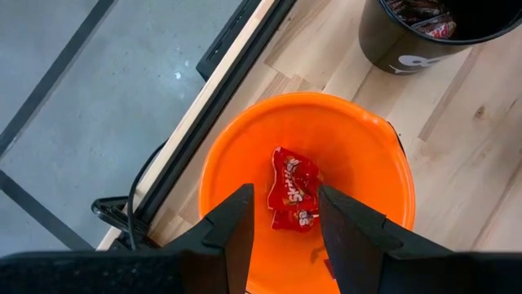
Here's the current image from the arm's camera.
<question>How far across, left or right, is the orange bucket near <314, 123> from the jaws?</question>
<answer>right 37mm</answer>
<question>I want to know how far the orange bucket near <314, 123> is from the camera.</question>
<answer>~245mm</answer>
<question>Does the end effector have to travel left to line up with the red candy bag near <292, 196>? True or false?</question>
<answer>false</answer>
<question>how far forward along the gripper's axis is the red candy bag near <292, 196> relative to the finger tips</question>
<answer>~166mm</answer>
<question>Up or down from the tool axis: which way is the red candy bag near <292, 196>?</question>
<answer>down</answer>
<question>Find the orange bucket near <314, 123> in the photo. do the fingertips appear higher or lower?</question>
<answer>lower</answer>
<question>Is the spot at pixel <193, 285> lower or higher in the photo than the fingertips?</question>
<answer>lower</answer>
